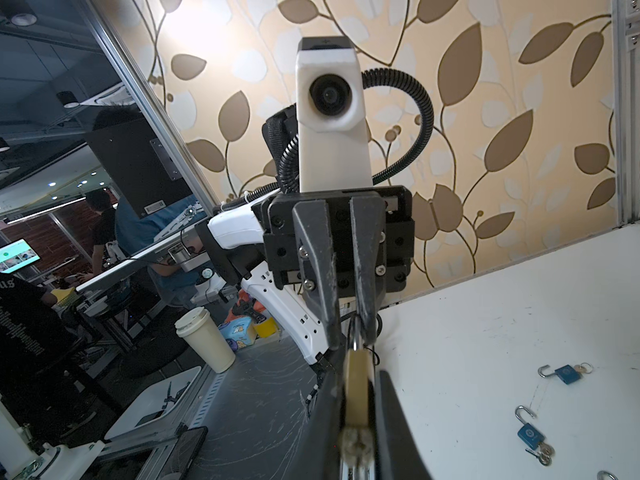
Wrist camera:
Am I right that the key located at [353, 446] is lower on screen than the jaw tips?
Yes

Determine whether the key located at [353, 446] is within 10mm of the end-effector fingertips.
No

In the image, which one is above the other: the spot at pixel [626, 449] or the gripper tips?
The gripper tips

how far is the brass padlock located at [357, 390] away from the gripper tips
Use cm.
~1.3cm

